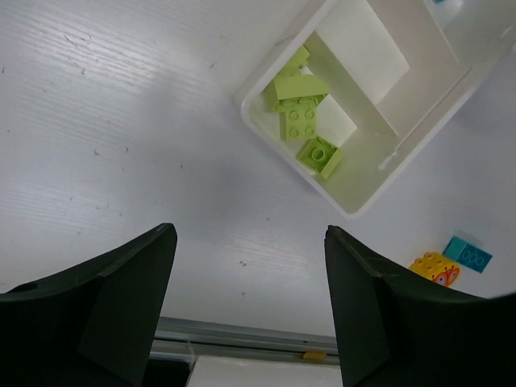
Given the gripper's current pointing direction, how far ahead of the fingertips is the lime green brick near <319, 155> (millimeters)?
Still 155mm.
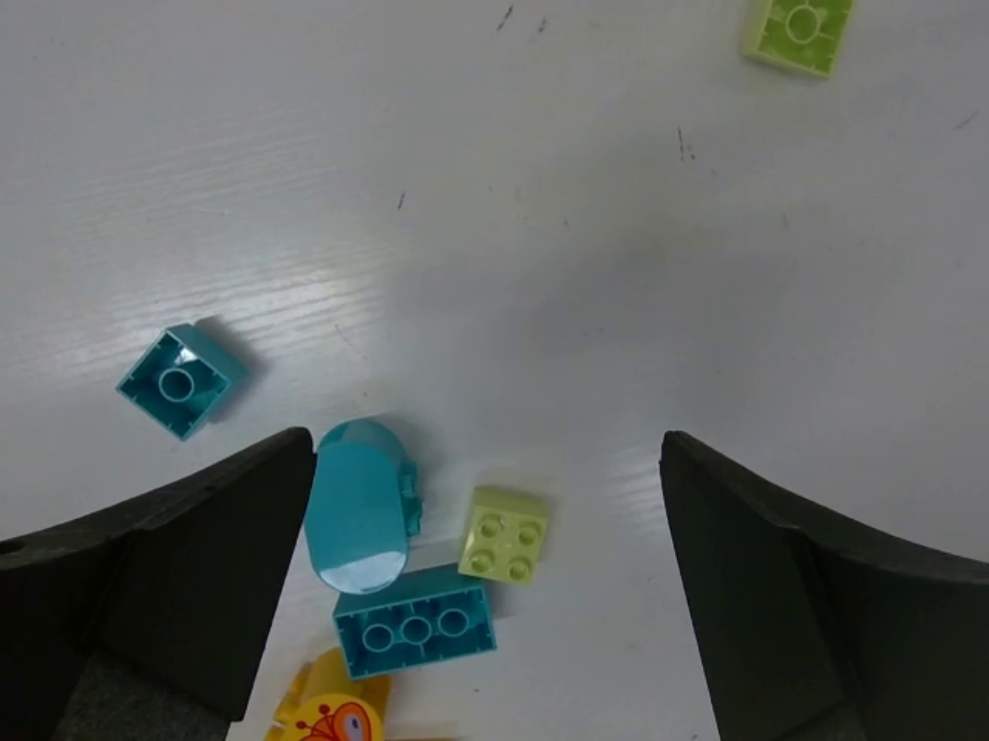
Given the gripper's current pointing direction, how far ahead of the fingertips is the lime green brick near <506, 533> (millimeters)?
Still 27mm.
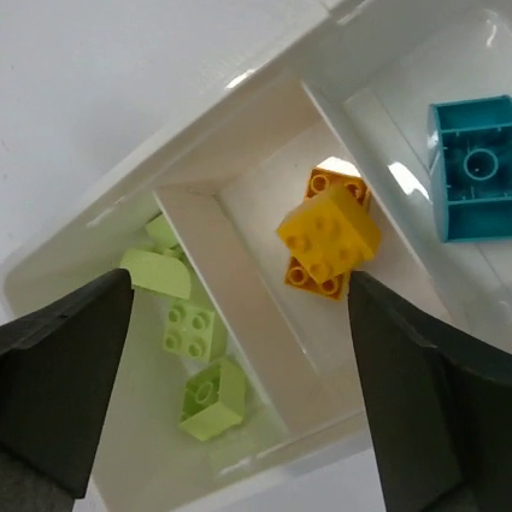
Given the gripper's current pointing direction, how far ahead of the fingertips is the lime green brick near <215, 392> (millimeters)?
Still 13mm.
